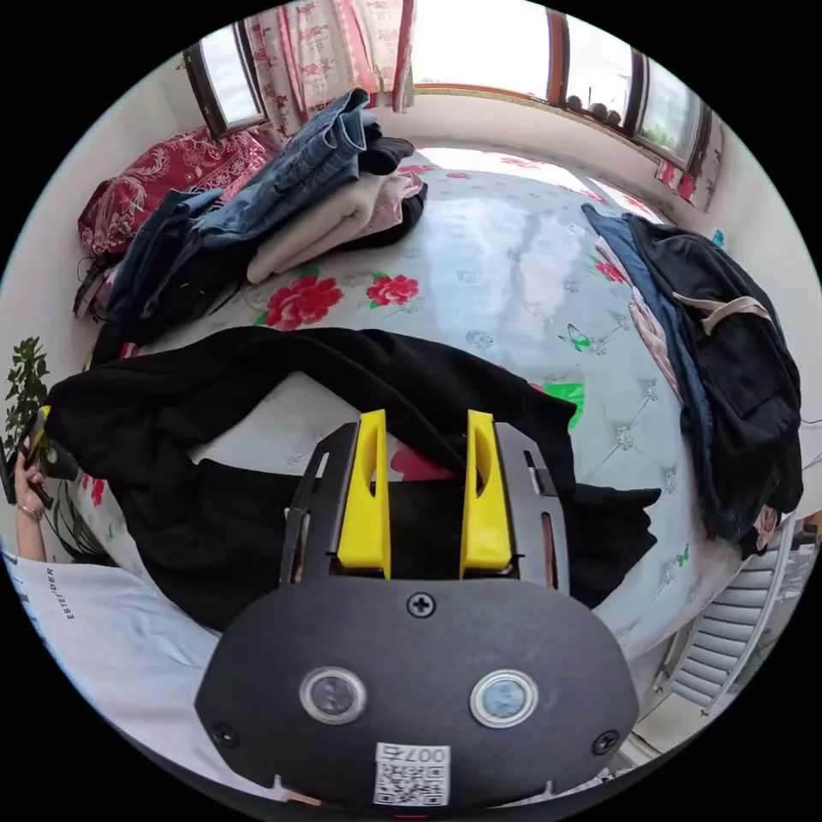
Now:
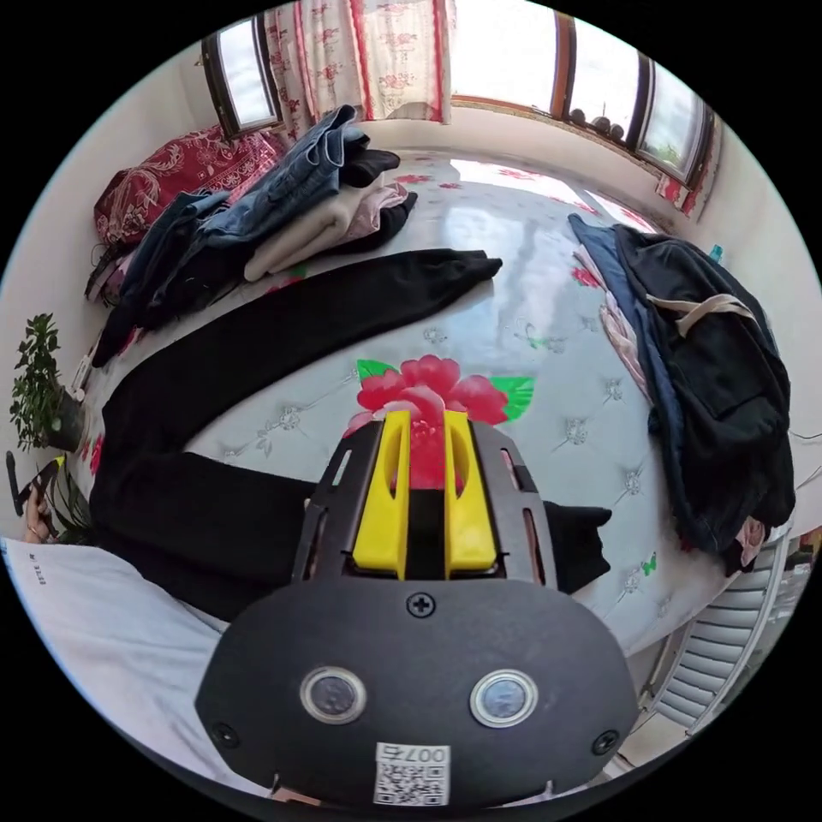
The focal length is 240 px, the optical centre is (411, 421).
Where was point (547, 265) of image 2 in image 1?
[573, 259]
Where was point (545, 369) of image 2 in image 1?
[590, 372]
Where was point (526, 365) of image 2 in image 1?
[572, 368]
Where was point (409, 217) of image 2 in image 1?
[425, 208]
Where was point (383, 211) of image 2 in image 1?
[404, 201]
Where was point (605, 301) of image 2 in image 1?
[633, 298]
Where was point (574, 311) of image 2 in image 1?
[606, 308]
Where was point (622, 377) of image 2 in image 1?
[656, 377]
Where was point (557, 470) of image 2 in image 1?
[611, 477]
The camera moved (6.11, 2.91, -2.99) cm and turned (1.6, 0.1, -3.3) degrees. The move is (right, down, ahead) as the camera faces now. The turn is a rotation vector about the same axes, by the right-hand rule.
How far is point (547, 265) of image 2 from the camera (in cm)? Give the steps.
Match in image 1: (573, 259)
Lens distortion: too large to triangulate
Estimated depth ~ 40.1 cm
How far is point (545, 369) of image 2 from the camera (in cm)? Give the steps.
Match in image 1: (590, 372)
Lens distortion: too large to triangulate
Estimated depth ~ 30.5 cm
